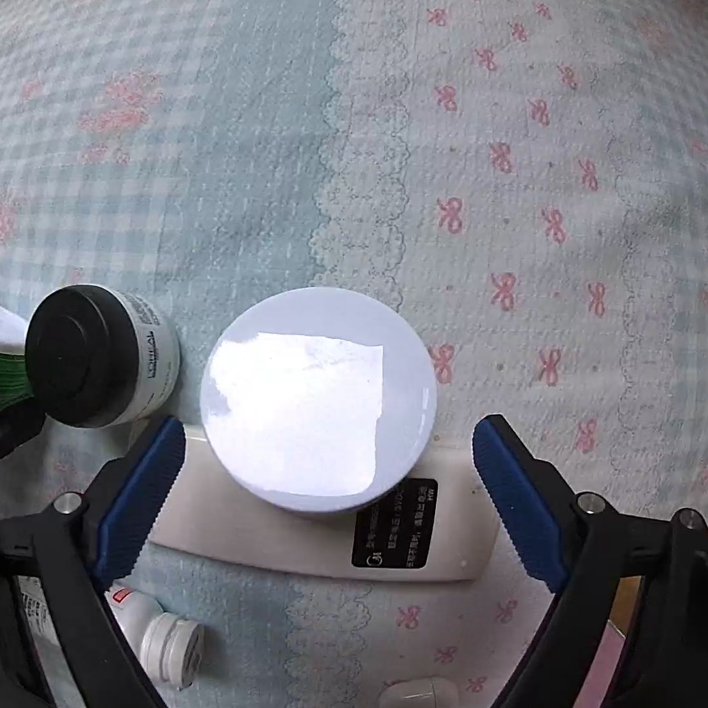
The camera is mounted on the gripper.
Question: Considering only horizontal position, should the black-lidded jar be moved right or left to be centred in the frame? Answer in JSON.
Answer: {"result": "right"}

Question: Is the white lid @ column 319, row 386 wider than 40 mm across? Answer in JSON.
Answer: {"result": true}

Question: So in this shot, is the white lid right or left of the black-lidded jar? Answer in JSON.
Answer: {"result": "right"}

